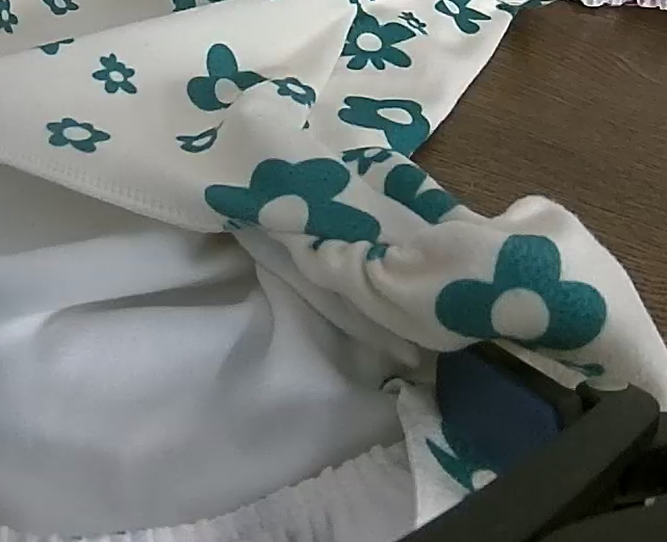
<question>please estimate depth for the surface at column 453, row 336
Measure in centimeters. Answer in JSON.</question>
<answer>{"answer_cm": 13.8}</answer>
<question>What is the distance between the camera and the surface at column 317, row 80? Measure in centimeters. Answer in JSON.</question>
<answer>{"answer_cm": 23.4}</answer>
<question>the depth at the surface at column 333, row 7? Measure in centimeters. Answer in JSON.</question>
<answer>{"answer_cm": 24.6}</answer>
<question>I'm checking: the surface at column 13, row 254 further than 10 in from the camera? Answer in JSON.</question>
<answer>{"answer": false}</answer>
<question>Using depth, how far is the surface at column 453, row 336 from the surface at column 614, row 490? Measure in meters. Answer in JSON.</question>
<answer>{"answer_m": 0.057}</answer>
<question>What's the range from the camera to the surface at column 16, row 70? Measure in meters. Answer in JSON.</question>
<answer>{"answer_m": 0.181}</answer>
